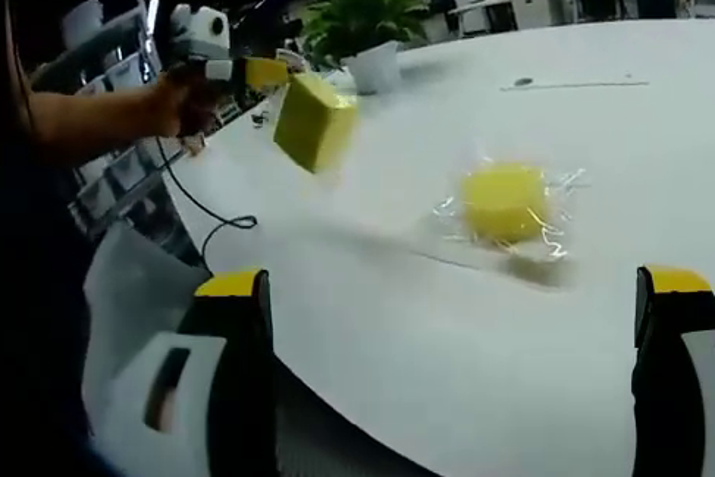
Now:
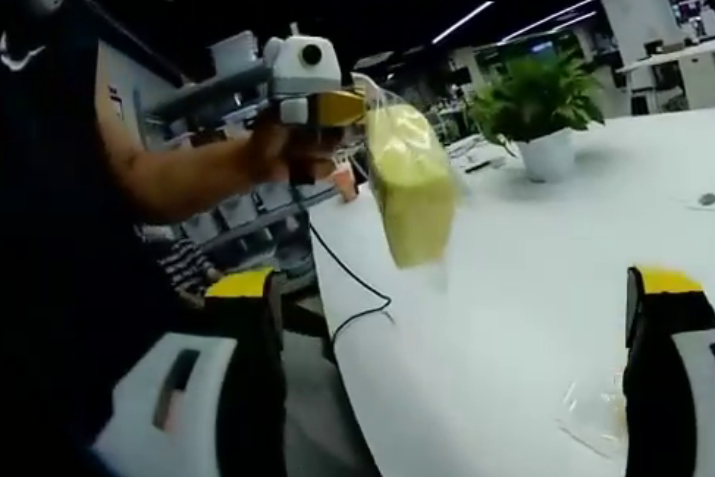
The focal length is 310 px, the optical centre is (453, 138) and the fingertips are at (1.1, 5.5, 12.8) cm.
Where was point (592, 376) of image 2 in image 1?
[428, 207]
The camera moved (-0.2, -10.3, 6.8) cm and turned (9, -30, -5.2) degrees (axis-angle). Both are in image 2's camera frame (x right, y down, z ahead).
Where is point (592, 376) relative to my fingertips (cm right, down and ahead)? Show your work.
Same point in image 1: (428, 207)
Lens distortion: too large to triangulate
Estimated depth ≈ 21.7 cm
Right of the camera ≈ 13.9 cm
Down from the camera ≈ 23.8 cm
Offset = (right, down, depth) - fingertips = (13.9, 23.8, 21.7) - (1.1, 5.5, 12.8) = (12.8, 18.3, 8.9) cm
Is that point where the fingertips would close? no
